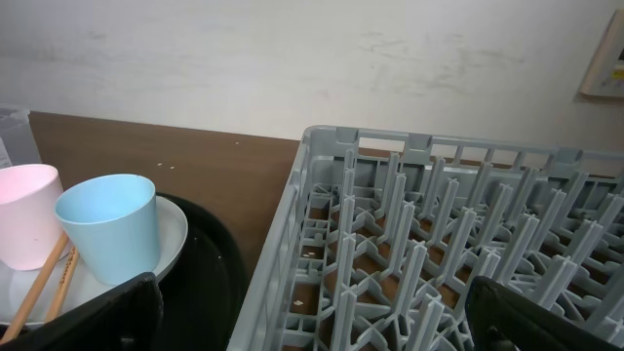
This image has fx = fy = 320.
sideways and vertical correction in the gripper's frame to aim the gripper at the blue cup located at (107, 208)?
It's 19.8 cm left and 8.6 cm down in the gripper's frame.
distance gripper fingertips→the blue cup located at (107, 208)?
It measures 28.9 cm.
